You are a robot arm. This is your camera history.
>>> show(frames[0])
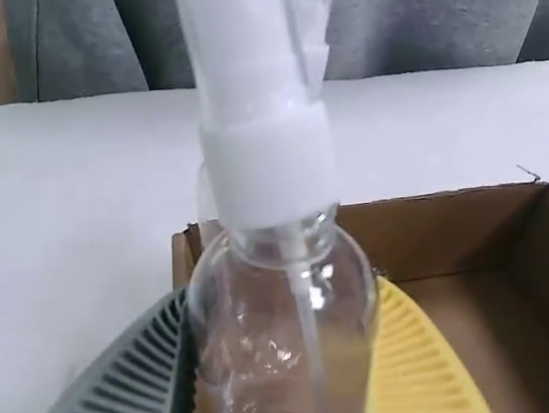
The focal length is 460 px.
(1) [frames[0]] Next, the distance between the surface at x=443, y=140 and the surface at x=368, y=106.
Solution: ~6.0 cm.
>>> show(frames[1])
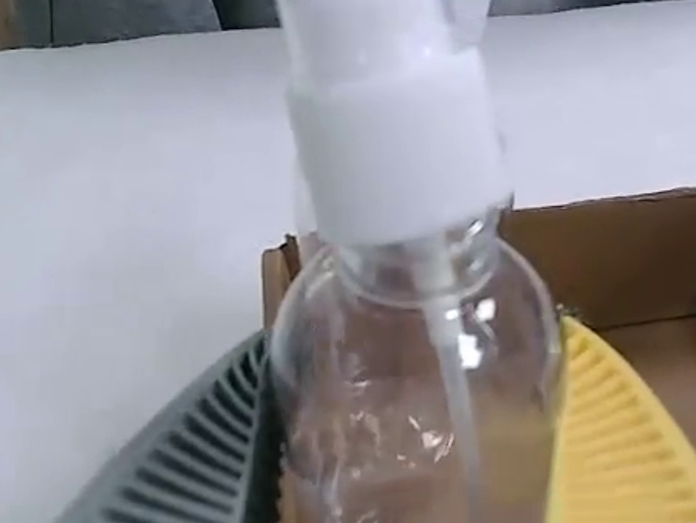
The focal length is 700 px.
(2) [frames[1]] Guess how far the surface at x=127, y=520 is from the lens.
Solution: ~8.6 cm.
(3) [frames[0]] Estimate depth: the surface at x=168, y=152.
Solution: ~32.0 cm.
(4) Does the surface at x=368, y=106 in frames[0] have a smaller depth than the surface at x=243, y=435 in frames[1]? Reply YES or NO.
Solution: NO.
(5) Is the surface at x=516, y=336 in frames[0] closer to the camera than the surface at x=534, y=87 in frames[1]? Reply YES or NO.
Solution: YES.
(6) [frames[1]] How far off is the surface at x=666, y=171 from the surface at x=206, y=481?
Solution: ~24.3 cm.
